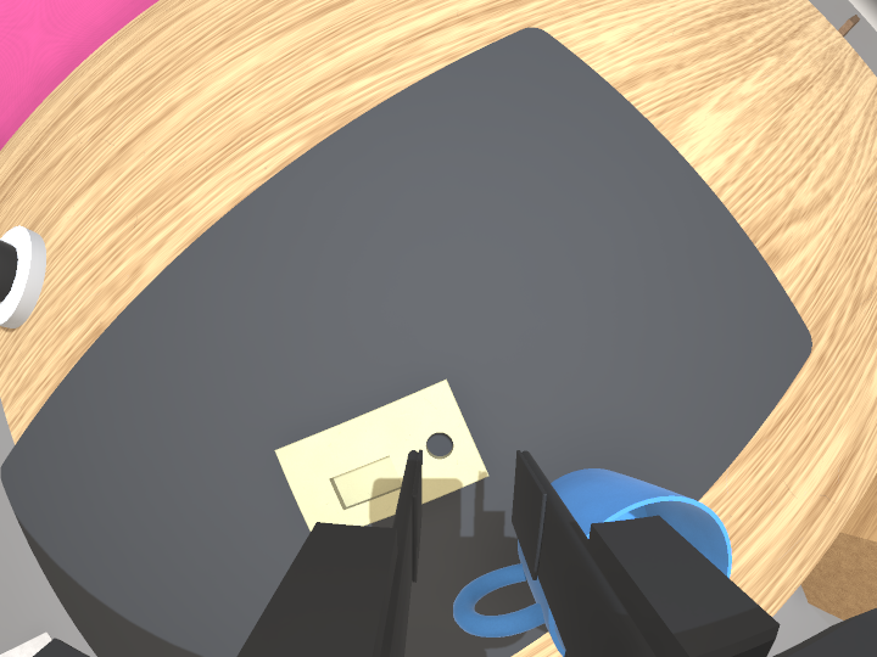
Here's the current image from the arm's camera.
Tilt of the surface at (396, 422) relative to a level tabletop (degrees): 0°
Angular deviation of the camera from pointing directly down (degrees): 9°
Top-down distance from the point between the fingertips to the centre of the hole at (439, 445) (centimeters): 1.0 cm
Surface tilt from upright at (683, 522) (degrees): 1°
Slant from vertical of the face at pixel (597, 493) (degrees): 1°
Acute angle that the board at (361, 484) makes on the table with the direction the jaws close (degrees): 25°
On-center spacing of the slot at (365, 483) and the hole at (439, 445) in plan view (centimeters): 4.4 cm
